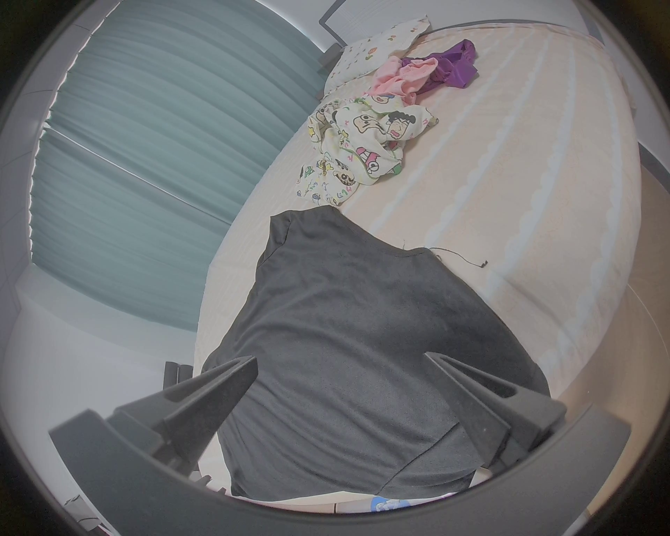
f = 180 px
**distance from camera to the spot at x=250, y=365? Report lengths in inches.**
3.3 in.

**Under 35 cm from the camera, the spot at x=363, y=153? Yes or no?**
Yes.

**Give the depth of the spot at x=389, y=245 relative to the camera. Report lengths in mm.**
206 mm.

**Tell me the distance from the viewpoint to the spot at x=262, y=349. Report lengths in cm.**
30.1 cm.

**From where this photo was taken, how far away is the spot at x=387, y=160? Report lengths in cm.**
22.6 cm.

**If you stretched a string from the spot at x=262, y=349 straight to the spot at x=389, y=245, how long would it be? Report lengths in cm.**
28.0 cm.

